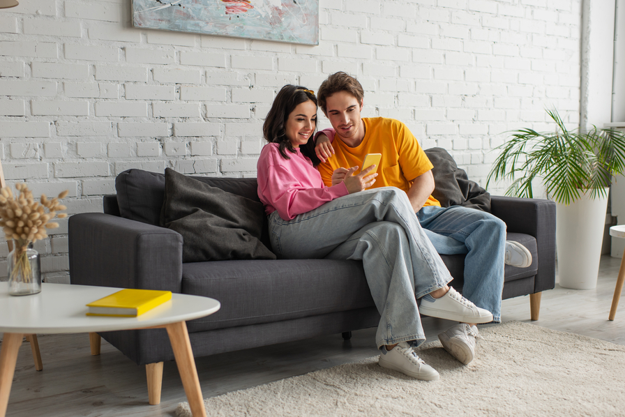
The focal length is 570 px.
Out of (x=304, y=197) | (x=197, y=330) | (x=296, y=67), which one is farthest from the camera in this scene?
(x=296, y=67)

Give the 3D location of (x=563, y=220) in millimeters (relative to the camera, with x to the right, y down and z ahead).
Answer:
(1519, 74, 3431)

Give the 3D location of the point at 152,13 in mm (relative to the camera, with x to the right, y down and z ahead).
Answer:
(-724, -881, 2600)

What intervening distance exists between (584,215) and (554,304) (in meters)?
0.63

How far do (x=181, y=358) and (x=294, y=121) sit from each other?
4.07ft

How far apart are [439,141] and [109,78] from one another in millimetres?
2001

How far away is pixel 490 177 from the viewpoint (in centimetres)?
387

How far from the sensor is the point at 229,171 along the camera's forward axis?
2886 mm

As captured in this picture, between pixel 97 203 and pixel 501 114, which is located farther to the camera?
pixel 501 114

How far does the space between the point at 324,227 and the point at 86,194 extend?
1.13 metres

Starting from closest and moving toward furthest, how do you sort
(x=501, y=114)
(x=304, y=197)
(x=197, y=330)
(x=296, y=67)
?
(x=197, y=330) → (x=304, y=197) → (x=296, y=67) → (x=501, y=114)

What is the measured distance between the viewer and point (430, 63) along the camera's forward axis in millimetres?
3517

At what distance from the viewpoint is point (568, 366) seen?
2.05m

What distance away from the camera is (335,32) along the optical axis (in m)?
3.14

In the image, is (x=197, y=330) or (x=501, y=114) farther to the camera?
(x=501, y=114)

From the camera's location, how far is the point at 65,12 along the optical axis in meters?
2.44

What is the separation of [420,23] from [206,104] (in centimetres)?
147

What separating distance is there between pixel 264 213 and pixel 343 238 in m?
0.44

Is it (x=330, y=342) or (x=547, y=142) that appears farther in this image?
(x=547, y=142)

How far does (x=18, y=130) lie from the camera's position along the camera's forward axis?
2400 mm

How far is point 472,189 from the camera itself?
3047 millimetres

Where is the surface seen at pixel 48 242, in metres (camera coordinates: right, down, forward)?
(-1.15, 0.15, 2.50)

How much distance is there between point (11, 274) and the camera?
1.48 metres
